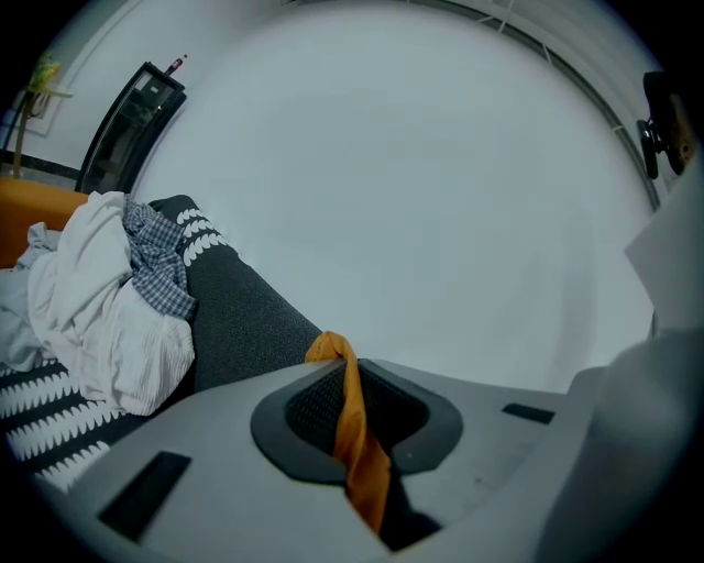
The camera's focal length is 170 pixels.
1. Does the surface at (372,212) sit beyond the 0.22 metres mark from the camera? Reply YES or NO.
YES
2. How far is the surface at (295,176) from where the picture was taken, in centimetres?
~32.3 centimetres
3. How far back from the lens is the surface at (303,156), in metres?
~0.322 metres
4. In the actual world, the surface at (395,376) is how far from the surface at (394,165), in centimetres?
~36.4 centimetres
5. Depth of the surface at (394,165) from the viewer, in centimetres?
~29.5 centimetres
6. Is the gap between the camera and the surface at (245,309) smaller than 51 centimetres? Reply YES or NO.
YES
